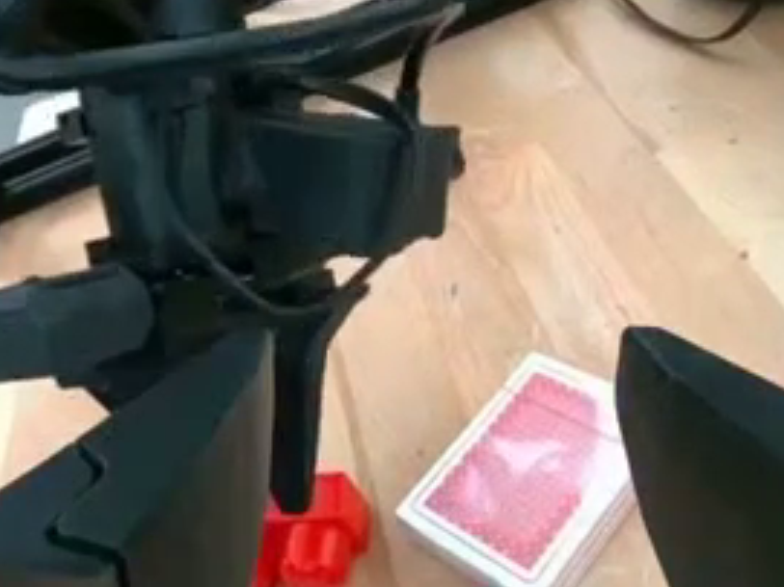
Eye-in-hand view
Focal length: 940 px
(1) Not the length, the width: how wide is the red-backed playing card deck at 519,501?
[A] 2.0 cm
[B] 3.7 cm
[C] 6.7 cm
[D] 12.0 cm
Solution: C
(2) Tell me how far into the scene the red-backed playing card deck at 519,501 sits, measured from the camera.
[A] 62.3 cm
[B] 33.8 cm
Solution: B
